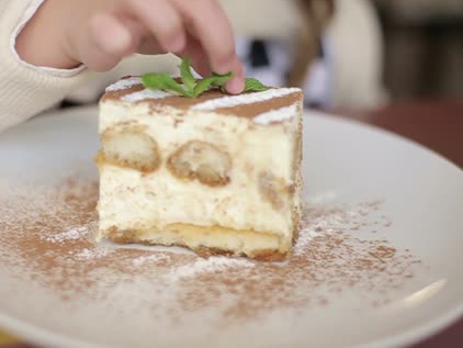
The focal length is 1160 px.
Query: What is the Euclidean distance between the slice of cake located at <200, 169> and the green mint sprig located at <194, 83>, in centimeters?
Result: 3.4
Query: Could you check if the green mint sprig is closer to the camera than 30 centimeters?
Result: nope
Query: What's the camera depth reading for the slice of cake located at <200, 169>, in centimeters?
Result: 45.8
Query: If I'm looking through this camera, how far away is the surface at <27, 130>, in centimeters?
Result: 56.2
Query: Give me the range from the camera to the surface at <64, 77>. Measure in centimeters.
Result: 49.7
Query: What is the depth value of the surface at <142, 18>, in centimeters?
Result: 43.3
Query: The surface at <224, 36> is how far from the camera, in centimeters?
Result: 44.5
